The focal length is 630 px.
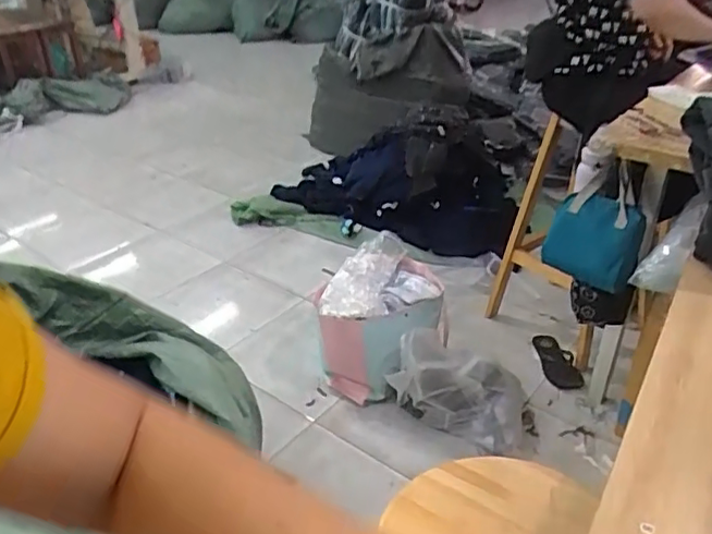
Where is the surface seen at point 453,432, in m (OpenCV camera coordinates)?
(0.248, 0.419, 1.603)

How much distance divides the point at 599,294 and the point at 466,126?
1.12 m

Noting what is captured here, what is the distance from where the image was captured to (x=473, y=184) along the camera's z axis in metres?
2.48

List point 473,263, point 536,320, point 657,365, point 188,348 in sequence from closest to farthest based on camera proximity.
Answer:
point 657,365 < point 188,348 < point 536,320 < point 473,263

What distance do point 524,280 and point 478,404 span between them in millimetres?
798

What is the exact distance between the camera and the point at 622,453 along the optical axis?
56.9 centimetres

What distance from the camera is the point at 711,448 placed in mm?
570

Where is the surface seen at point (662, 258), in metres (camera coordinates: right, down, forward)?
(0.584, -0.016, 1.202)

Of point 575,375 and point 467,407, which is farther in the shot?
point 575,375

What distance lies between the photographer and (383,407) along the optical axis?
1.70 metres

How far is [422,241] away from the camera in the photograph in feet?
7.77

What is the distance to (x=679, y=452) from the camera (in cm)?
57.1

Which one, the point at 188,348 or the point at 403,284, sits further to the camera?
the point at 403,284

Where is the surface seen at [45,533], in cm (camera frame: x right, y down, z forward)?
(-48.0, 41.1, 97.5)

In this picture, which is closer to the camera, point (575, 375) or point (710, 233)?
point (710, 233)

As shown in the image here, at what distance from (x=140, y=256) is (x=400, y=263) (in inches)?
58.65

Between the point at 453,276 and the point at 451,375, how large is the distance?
0.74 metres

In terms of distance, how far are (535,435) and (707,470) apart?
1.13 m

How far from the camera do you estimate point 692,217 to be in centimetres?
126.4

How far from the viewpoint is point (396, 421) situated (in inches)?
64.47

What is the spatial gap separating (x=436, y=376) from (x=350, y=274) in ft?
1.10

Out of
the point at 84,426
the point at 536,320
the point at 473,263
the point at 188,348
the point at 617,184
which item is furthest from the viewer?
the point at 473,263

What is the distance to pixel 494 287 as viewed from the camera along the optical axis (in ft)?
6.89
